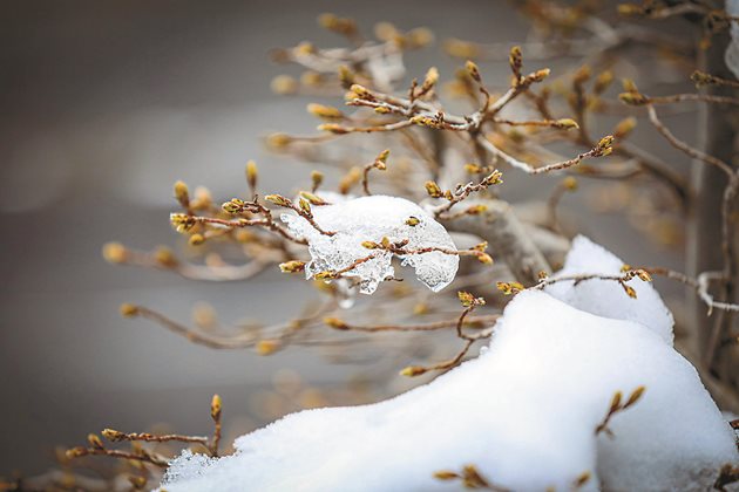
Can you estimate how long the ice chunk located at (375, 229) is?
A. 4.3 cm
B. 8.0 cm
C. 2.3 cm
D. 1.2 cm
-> B.
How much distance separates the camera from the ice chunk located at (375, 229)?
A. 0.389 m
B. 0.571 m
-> A.
